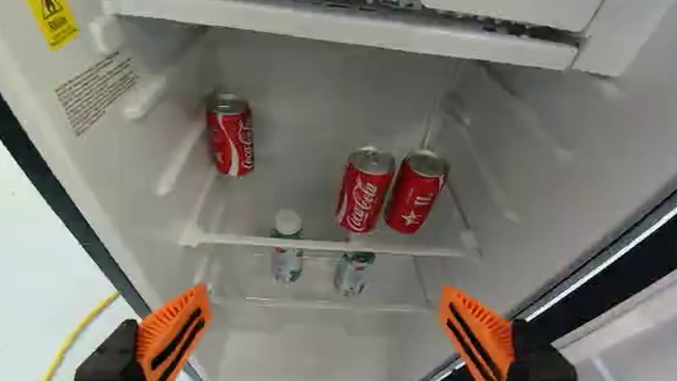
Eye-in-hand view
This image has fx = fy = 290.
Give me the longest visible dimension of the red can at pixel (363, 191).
4.4 inches
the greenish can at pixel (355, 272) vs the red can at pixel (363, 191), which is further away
the greenish can
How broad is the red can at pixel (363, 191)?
2.2 inches
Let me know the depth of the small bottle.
20.0 inches
